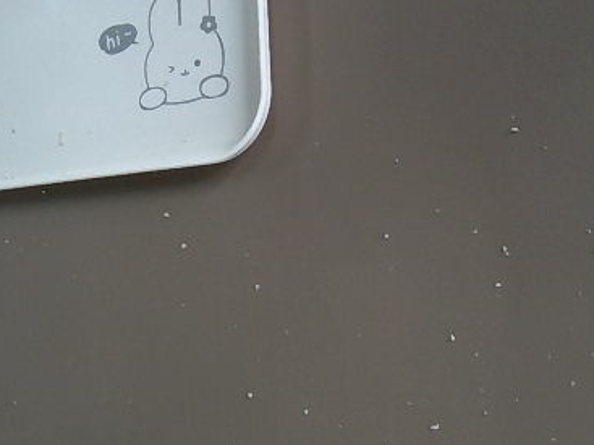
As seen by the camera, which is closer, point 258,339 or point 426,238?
point 426,238

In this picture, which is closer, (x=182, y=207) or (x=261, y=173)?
(x=261, y=173)

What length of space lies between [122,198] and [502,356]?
22.5cm

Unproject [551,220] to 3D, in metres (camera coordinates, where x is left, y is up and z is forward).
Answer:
(-0.103, 0.001, 0.307)

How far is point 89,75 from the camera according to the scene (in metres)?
0.43

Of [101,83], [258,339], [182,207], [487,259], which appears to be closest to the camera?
[487,259]

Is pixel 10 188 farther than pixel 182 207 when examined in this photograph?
Yes

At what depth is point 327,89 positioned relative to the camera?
0.36 m

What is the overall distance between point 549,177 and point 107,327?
0.26 metres

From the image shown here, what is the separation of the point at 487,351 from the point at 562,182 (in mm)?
77

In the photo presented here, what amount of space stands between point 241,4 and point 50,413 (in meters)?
0.27

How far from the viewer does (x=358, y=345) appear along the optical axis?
13.74 inches

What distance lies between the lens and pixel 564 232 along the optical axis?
305 mm

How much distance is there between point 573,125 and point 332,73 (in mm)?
113

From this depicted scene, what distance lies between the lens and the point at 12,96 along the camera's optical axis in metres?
0.47

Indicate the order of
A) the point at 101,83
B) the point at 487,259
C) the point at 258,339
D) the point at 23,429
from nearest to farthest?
the point at 487,259
the point at 258,339
the point at 101,83
the point at 23,429

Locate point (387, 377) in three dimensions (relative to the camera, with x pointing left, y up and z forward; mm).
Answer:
(-41, -71, 341)

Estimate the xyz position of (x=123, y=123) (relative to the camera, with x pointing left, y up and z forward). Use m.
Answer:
(0.098, 0.056, 0.421)

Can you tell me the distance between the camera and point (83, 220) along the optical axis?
0.44m

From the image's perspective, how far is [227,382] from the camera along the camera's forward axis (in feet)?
1.26

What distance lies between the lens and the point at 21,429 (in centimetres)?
46.1

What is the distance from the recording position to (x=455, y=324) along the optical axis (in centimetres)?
32.6

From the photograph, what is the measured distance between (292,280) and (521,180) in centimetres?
11.9
